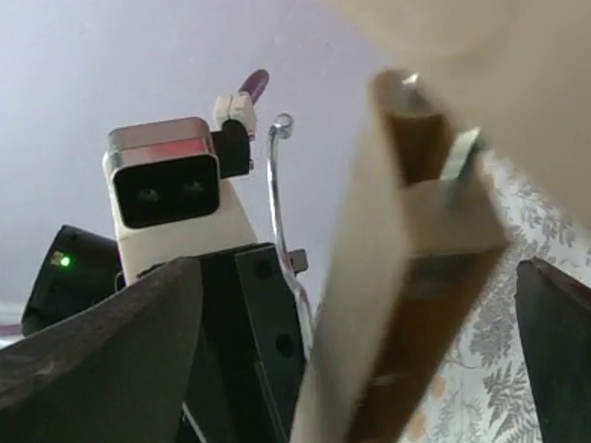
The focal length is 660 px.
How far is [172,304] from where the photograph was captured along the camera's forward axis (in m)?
0.129

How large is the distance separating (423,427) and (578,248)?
203 millimetres

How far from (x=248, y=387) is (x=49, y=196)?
63.7cm

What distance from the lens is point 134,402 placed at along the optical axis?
0.359 feet

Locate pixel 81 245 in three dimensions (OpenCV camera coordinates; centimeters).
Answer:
(-10.9, 1.2, 35.1)

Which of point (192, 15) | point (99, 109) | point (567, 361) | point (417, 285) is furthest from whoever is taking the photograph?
point (99, 109)

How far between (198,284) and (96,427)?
0.182 ft

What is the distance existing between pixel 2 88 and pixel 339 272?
754 mm

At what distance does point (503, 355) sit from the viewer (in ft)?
1.550

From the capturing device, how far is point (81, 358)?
0.091m

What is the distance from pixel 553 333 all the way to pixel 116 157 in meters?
0.208

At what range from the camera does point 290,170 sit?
0.819 meters

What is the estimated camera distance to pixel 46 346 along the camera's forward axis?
97 mm

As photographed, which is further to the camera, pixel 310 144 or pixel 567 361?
pixel 310 144

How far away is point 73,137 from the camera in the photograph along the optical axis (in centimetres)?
79.6

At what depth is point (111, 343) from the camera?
0.325ft

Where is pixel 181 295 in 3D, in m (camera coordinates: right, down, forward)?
(-0.022, 0.015, 0.135)

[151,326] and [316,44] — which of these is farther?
[316,44]

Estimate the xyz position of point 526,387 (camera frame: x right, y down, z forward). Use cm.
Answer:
(15.6, 11.2, 43.4)

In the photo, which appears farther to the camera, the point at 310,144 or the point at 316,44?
the point at 310,144

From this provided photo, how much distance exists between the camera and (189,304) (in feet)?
0.462

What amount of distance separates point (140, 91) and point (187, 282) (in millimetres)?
669

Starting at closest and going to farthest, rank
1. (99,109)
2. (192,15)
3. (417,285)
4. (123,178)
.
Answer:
(417,285) → (123,178) → (192,15) → (99,109)
